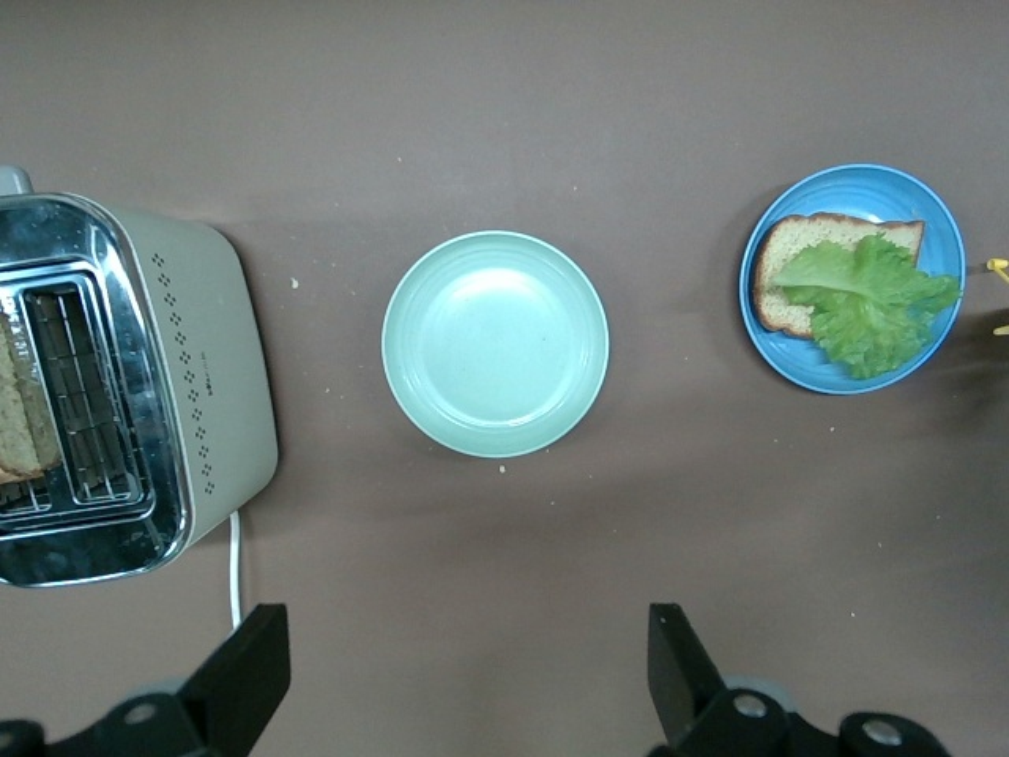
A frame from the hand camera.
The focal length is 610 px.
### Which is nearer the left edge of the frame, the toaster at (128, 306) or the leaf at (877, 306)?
The toaster

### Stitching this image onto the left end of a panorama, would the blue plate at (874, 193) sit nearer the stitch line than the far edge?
Yes

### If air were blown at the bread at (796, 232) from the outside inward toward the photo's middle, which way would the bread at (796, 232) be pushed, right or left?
Left

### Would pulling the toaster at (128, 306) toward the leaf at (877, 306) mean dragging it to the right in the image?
Yes

